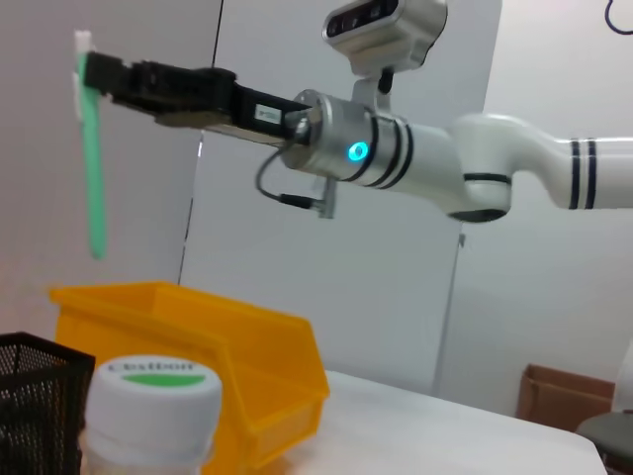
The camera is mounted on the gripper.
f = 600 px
depth to the spot at (226, 63) (m):
0.93
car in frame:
False
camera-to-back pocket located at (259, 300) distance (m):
No back pocket in this image
measured depth of the spot at (572, 355) (m):
2.51
